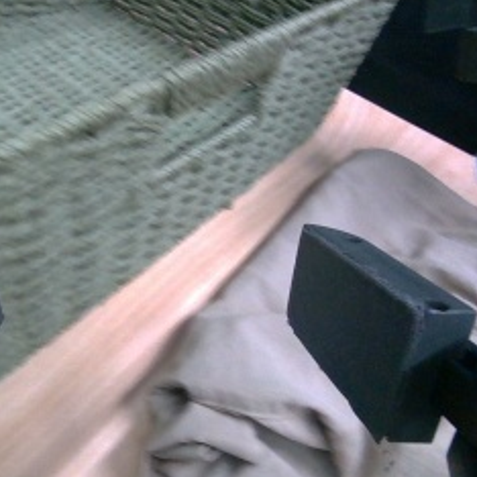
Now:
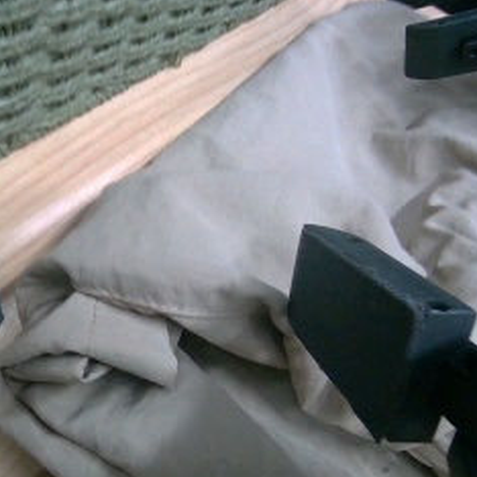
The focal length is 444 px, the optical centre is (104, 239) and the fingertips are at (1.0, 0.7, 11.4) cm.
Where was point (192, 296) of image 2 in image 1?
[267, 406]
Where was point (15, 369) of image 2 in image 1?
[160, 453]
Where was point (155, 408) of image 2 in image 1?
out of view
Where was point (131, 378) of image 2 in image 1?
[232, 458]
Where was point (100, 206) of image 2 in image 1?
[199, 340]
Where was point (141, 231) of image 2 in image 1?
[231, 363]
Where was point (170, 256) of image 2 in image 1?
[251, 380]
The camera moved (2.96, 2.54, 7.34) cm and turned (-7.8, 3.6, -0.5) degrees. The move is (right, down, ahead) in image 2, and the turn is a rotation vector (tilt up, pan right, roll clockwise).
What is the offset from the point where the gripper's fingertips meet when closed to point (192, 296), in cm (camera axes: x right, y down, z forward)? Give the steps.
Same point in image 1: (267, 406)
Lens distortion: small
Corrected for the turn = (267, 406) rotated by (7.8, -3.6, 0.5) degrees = (229, 339)
Parallax in y = 339 − 296 = 43 px
Pixels from centre = 339 − 239 = 100 px
Depth = (focal length × move down − pixels from centre × move ahead) ÷ parallax = (444 × 2.54 − 100 × 7.34) ÷ 43 = (1127.76 − 734) ÷ 43 = 393.76 ÷ 43 = 9.2 cm
Right of the camera = (x − centre x) × depth ÷ focal length = (192 − 104) × 9.2 ÷ 444 = 1.8 cm
Down from the camera = (y − centre y) × depth ÷ focal length = (296 − 239) × 9.2 ÷ 444 = 1.2 cm
Offset = (right, down, depth) − fingertips = (1.8, 1.2, 9.2) − (1.0, 0.7, 11.4) = (0.8, 0.5, -2.2) cm
If I closed now, would that point be between the fingertips? yes
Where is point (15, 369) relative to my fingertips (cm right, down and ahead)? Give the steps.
Same point in image 1: (160, 453)
Lens distortion: small
Corrected for the turn = (160, 453) rotated by (7.8, -3.6, 0.5) degrees = (128, 382)
Parallax in x = 128 − 15 = 113 px
Pixels from centre = 128 − 104 = 24 px
Depth = (focal length × move right − pixels from centre × move ahead) ÷ parallax = (444 × 2.96 − 24 × 7.34) ÷ 113 = (1314.24 − 176.16) ÷ 113 = 1138.08 ÷ 113 = 10.1 cm
Right of the camera = (x − centre x) × depth ÷ focal length = (15 − 104) × 10.1 ÷ 444 = -2.0 cm
Down from the camera = (y − centre y) × depth ÷ focal length = (369 − 239) × 10.1 ÷ 444 = 3.0 cm
Offset = (right, down, depth) − fingertips = (-2.0, 3.0, 10.1) − (1.0, 0.7, 11.4) = (-3.0, 2.3, -1.3) cm
If I closed now, would that point be between the fingertips? maybe
